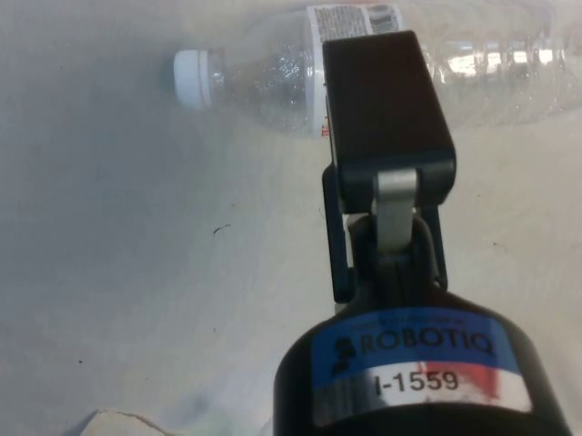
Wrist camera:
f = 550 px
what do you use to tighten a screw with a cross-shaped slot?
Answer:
a Phillips screwdriver
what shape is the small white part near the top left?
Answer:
short cylinder
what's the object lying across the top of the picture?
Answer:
clear plastic bottle
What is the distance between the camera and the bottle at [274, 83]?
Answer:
~286mm
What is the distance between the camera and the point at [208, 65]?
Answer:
~294mm
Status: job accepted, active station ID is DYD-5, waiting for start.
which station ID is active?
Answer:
The active station ID is DYD-5.
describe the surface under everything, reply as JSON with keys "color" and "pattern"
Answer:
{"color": "light grey", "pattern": "plain"}
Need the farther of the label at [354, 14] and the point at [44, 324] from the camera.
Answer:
the point at [44, 324]
